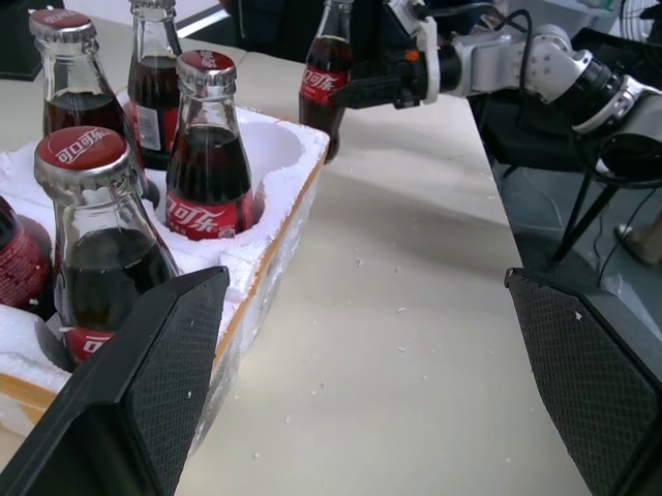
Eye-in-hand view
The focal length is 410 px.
Which is nearest the camera out of point x=59, y=173 and point x=546, y=322? -> point x=546, y=322
Tell me the distance between point x=207, y=218 and point x=572, y=308. Report lengths in meters. Roughly is fine. -> around 0.19 m
Who's closer to the camera, point x=347, y=285 or point x=56, y=202? -> point x=56, y=202
whether point x=572, y=308 is farther from the viewer than point x=207, y=218
True or false? -> false
Camera distance of point x=475, y=141 (meters)? Roughly is fine. -> around 0.61 m
